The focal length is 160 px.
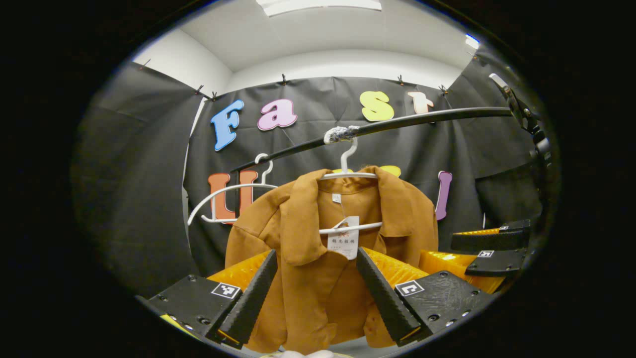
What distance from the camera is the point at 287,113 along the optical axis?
72.5cm

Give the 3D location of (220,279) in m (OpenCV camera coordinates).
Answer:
(-0.063, 0.071, 0.070)

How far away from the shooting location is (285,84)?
2.508 feet

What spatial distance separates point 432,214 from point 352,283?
190 millimetres

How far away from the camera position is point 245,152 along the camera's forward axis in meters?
0.703

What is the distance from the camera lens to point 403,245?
208 mm

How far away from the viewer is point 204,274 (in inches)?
23.69

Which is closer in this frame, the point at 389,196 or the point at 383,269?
the point at 383,269

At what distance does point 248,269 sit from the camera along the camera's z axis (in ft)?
0.304

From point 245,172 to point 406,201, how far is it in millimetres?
678

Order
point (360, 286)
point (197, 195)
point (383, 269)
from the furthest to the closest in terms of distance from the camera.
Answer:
point (197, 195)
point (360, 286)
point (383, 269)

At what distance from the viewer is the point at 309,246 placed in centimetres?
18.6

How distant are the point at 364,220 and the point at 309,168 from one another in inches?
19.33

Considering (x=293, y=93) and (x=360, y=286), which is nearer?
(x=360, y=286)

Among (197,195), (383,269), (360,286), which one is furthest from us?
(197,195)

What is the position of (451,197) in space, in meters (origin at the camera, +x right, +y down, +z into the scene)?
(0.695, 0.085, 0.601)

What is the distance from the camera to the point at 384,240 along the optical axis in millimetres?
215

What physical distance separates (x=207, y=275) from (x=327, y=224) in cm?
93.5

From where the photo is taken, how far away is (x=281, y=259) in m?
0.196

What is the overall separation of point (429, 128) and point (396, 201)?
0.738 m

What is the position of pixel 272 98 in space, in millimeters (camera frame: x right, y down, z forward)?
(-252, -542, 751)

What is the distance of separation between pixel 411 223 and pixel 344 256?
117mm

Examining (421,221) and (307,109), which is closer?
(421,221)
